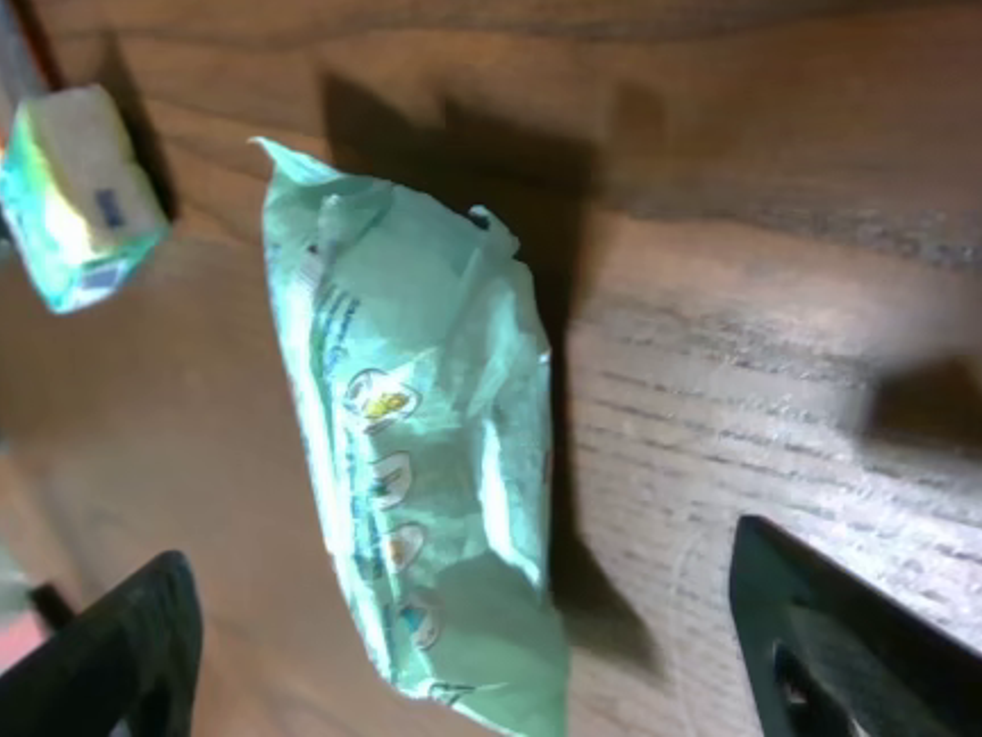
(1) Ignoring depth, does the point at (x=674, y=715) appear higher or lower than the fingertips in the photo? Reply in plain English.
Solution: In the photo, the point at (x=674, y=715) appears lower than the fingertips.
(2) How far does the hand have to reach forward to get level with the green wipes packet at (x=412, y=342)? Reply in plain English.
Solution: Around 3 cm forward.
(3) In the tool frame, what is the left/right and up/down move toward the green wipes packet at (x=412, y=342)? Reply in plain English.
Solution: Slide 0 cm left and 2 cm up.
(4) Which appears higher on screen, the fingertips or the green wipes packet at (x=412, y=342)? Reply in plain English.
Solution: In the photo, the green wipes packet at (x=412, y=342) appears higher than the fingertips.
